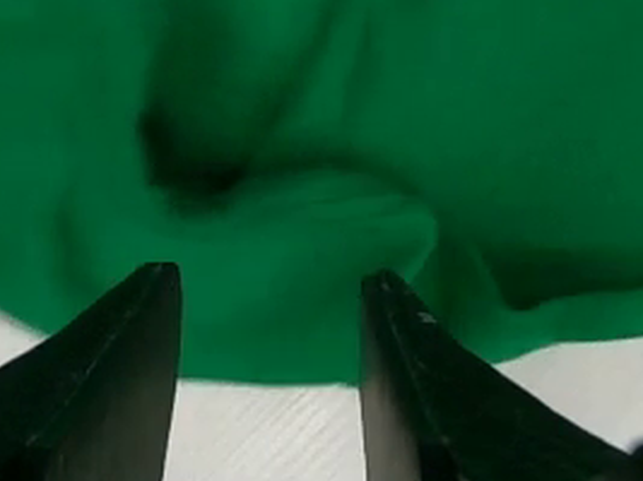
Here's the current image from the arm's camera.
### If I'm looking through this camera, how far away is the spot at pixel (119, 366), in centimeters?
Its depth is about 10.5 cm.

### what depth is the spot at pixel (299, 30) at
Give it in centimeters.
The depth is 20.8 cm.

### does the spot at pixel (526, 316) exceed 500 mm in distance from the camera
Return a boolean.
false

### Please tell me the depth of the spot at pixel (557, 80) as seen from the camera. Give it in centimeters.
22.1 cm or so.

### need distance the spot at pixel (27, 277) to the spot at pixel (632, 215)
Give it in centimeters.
It comes to 14.6 cm.

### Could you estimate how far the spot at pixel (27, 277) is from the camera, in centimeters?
Somewhere near 21.4 cm.

